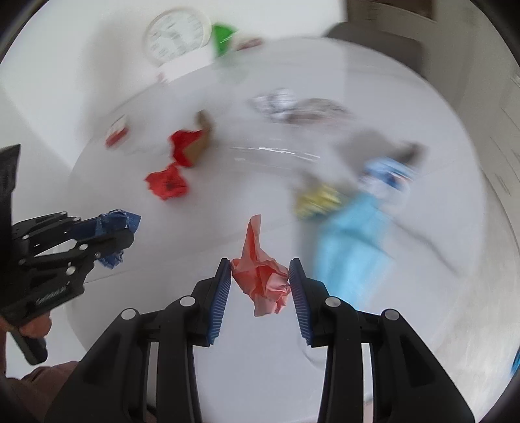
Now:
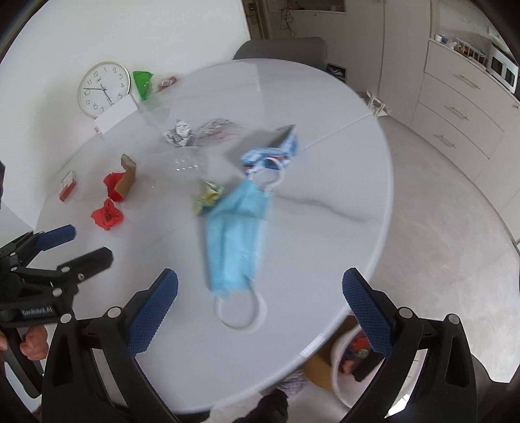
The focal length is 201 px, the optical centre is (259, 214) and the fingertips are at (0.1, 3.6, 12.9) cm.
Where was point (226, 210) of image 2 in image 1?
[348, 229]
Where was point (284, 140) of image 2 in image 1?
[413, 159]
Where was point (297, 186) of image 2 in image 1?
[414, 217]
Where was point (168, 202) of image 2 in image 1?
[257, 188]
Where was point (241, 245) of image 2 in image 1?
[358, 279]
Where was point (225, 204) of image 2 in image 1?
[346, 221]
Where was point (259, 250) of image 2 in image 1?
[375, 291]
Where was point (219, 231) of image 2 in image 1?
[336, 253]
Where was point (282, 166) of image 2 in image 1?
[409, 189]
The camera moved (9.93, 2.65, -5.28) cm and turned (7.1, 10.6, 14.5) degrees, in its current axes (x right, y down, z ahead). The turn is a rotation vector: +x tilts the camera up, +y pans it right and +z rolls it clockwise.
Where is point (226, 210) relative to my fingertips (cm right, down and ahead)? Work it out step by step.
In image 1: (348, 229)
Lens distortion: small
Without the rotation = (348, 229) rotated by (-7.1, -10.6, -14.5) degrees = (311, 235)
Parallax in x = 311 - 226 = 85 px
Pixels from centre = 311 - 259 = 52 px
Depth = (focal length * move right - pixels from centre * move ahead) / parallax = (201 * 9.93 - 52 * (-5.28)) / 85 = (1995.93 - (-274.56)) / 85 = 2270.49 / 85 = 26.7 cm
Right of the camera = (x - centre x) * depth / focal length = (226 - 259) * 26.7 / 201 = -4.4 cm
Down from the camera = (y - centre y) * depth / focal length = (210 - 214) * 26.7 / 201 = -0.5 cm
From the fingertips = (right, down, depth) - fingertips = (-4.4, -0.5, 26.7) - (0.1, 3.6, 12.9) = (-4.5, -4.1, 13.8) cm
Between the fingers? no
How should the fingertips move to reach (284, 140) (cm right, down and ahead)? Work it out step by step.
In image 1: (413, 159)
Lens distortion: too large to triangulate
Depth by eye ≈ 27.5 cm
Right of the camera ≈ 3.6 cm
Down from the camera ≈ -10.8 cm
From the fingertips = (right, down, depth) - fingertips = (3.6, -10.8, 27.5) - (0.1, 3.6, 12.9) = (3.5, -14.4, 14.6) cm
Between the fingers? no
